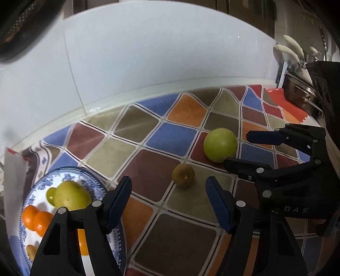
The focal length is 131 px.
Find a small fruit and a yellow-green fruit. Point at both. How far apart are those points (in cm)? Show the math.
Small fruit: at (183, 175), depth: about 14.5 cm
Yellow-green fruit: at (71, 198), depth: about 10.0 cm
Gap in the image plane: about 12.1 cm
Depth gap = 14.5 - 10.0 = 4.5 cm
Total distance = sqrt(gap in the image plane^2 + depth gap^2) = sqrt(12.1^2 + 4.5^2) = 12.9 cm
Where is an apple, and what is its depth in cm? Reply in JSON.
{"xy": [220, 145], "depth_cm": 16.0}
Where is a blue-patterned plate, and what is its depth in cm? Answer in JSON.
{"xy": [100, 187], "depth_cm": 14.3}
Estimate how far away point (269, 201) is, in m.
0.063
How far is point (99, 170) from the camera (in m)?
0.177
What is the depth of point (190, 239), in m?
0.110
